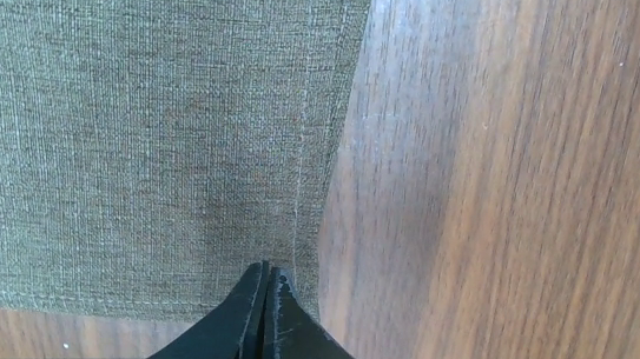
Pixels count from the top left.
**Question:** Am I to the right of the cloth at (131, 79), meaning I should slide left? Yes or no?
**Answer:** Yes.

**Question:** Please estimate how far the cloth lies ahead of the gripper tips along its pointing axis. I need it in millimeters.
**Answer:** 38 millimeters.

